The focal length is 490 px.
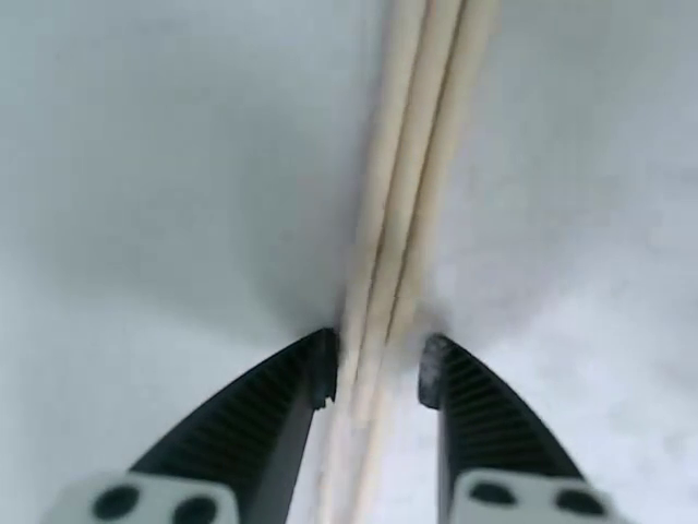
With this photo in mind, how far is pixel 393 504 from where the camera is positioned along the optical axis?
17.5cm

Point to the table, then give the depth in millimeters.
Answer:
[143, 187], 133 millimeters

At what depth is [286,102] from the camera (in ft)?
0.41

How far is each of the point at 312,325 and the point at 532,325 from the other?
0.213 ft

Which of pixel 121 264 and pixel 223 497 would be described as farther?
pixel 121 264

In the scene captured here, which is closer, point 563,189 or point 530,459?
point 530,459

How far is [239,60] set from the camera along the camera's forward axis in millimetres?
120

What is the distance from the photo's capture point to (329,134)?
0.13m

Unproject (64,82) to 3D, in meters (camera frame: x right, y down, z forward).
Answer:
(-0.068, -0.042, 0.122)

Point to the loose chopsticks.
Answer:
[420,164]

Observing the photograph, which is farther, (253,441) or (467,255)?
(467,255)

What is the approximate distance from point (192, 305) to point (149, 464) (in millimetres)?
71

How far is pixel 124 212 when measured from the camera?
0.447 feet

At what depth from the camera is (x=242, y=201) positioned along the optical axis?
0.14m

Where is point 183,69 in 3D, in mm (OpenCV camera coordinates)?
(-39, -45, 121)

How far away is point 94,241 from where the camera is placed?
14.0 cm

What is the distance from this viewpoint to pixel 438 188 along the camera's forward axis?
0.13 m

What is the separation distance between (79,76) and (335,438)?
0.397ft
